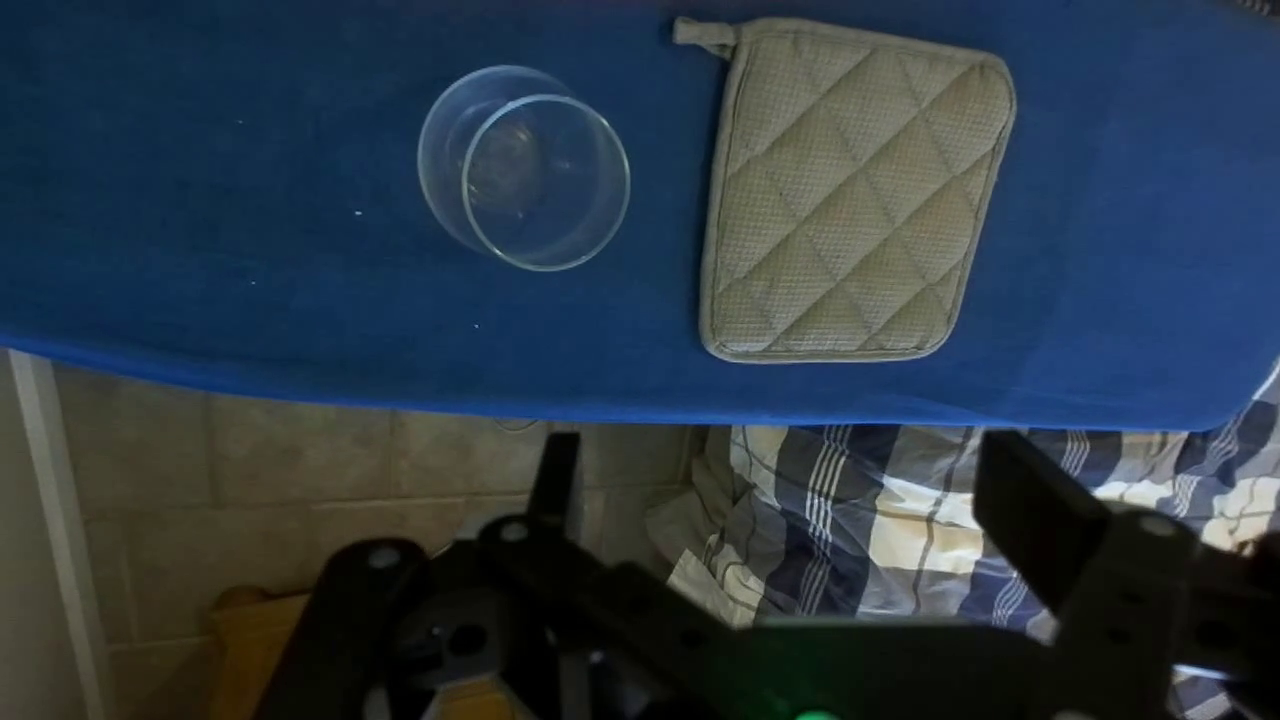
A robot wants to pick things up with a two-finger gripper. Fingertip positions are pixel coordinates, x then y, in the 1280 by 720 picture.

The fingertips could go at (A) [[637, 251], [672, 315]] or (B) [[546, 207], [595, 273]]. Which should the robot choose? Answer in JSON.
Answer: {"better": "B", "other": "misses"}

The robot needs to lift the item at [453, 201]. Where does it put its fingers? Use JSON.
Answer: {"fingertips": [[523, 157], [646, 112]]}

